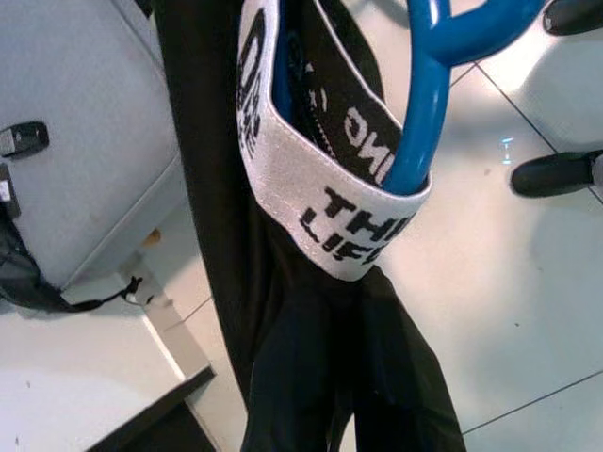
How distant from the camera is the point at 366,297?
0.07 metres

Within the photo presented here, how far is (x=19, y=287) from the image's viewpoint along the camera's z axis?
0.62 meters

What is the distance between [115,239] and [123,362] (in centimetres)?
27.9

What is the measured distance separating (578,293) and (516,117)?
30.1 centimetres

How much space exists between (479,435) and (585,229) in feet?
1.36

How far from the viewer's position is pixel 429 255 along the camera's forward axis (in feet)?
2.29

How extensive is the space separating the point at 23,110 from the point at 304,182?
69.2 cm

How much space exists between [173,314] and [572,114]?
889mm

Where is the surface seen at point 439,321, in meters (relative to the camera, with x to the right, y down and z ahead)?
(0.248, 0.177, 0.707)

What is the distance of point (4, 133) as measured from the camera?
586 millimetres

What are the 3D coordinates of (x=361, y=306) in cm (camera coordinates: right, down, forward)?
(1.1, 1.6, 7.4)

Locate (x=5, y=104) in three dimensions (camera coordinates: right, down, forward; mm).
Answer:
(-471, -191, 599)

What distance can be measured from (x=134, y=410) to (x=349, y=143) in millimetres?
849

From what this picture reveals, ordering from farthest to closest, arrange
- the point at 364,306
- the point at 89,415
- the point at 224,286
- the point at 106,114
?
1. the point at 89,415
2. the point at 106,114
3. the point at 224,286
4. the point at 364,306

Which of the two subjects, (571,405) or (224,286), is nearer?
(224,286)

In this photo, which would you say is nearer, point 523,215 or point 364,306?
point 364,306

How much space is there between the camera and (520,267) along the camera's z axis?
643mm

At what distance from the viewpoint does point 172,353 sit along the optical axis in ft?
2.85

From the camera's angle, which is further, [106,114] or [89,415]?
[89,415]

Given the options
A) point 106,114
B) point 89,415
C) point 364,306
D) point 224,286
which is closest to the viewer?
point 364,306

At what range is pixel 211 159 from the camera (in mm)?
114

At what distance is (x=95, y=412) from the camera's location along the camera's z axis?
70.3 centimetres

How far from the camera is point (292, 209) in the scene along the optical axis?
8.2cm
